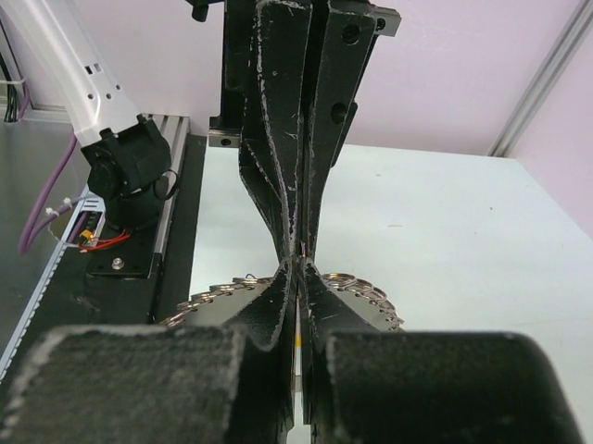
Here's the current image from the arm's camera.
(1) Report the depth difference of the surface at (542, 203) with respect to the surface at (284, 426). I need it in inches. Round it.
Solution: 25 inches
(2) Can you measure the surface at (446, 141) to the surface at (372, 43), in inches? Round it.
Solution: 29 inches
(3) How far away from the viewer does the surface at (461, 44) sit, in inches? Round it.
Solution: 27 inches
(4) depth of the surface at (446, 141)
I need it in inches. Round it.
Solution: 33 inches
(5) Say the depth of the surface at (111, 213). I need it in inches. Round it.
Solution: 18 inches
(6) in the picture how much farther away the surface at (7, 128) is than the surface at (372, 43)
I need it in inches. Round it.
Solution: 18 inches
